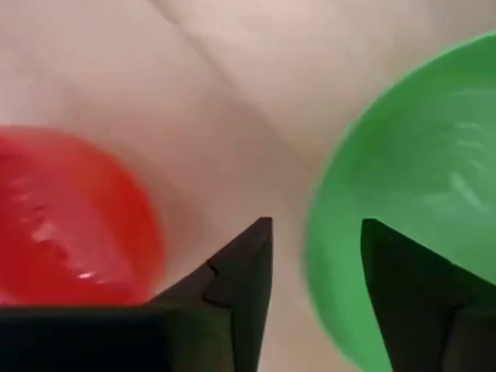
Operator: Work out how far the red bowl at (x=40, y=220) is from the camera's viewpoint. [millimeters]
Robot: From where the picture was taken, the red bowl at (x=40, y=220) is about 147 mm away.
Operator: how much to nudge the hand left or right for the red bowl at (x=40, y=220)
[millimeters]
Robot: The TCP must translate sideways to align with the red bowl at (x=40, y=220), by 116 mm to the left.
